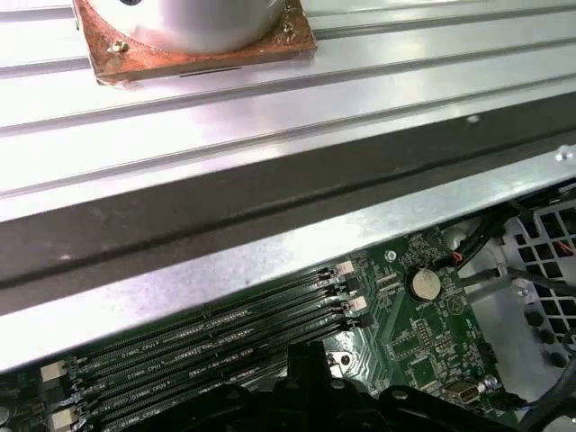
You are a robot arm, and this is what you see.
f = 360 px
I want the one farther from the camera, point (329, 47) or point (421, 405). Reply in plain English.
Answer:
Point (329, 47) is further.
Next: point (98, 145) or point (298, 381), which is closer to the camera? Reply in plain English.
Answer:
Point (298, 381) is nearer the lens.
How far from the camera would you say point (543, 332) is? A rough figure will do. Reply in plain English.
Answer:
Maybe 256 mm.
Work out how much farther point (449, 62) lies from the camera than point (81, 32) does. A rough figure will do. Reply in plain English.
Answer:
Approximately 81 mm.
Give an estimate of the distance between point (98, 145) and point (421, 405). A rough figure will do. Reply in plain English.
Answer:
About 216 mm, straight-line.
